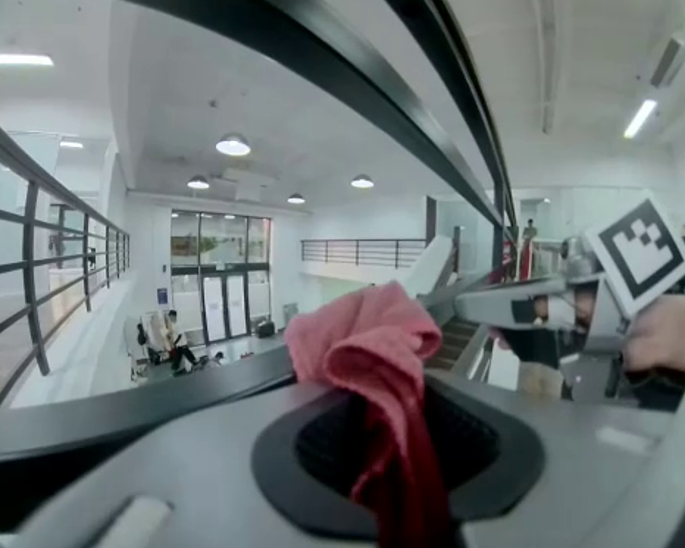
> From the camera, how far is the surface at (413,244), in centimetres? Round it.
565 centimetres
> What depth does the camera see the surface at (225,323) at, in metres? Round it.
7.19 metres
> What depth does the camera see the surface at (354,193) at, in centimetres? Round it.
667 centimetres
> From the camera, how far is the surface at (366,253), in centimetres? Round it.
662 centimetres
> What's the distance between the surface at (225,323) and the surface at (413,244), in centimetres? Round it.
650 centimetres
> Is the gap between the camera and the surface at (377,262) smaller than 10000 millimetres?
yes
